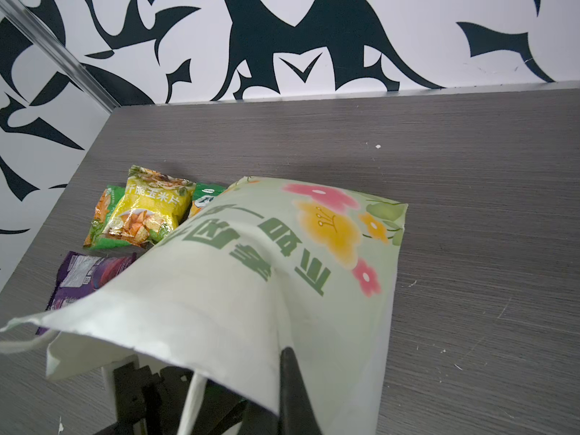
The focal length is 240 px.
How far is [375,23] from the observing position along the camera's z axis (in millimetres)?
391

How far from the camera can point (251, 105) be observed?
534 millimetres

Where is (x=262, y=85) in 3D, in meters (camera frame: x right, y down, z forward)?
(-0.063, -0.273, 0.539)

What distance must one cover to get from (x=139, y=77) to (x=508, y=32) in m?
0.744

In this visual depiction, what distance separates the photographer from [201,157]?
50.6 centimetres

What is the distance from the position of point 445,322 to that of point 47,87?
930 millimetres

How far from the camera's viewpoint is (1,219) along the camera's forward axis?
53.5cm

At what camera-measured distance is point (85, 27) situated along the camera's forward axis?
20.66 inches

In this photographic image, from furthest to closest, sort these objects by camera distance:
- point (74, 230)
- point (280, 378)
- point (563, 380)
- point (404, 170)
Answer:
point (74, 230), point (404, 170), point (563, 380), point (280, 378)

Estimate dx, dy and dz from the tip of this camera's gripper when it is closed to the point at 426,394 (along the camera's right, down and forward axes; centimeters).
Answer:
(14.9, 12.5, 16.6)

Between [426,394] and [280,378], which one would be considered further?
[426,394]

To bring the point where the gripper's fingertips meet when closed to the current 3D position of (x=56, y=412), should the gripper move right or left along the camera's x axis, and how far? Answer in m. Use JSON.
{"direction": "left", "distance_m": 0.349}

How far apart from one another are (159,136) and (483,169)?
0.636 meters

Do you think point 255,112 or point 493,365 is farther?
point 255,112

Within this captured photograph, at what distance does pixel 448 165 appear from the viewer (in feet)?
1.186

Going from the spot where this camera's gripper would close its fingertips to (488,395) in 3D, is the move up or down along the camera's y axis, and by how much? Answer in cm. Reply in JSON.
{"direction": "down", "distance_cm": 11.7}

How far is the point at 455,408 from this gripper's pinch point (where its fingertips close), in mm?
267

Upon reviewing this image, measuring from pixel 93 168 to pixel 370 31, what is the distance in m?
0.665

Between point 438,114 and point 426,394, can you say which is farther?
point 438,114

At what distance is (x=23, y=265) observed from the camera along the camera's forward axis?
1.678 ft

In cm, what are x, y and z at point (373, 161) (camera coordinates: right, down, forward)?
(13.4, -8.4, 39.7)

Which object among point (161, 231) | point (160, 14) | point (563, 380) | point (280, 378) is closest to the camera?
point (280, 378)

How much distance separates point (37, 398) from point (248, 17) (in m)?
0.685

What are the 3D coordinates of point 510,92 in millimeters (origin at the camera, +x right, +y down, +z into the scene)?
(341, -180, 386)

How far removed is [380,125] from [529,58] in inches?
8.93

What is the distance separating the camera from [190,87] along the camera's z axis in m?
0.595

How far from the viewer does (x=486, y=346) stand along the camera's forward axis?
0.264 meters
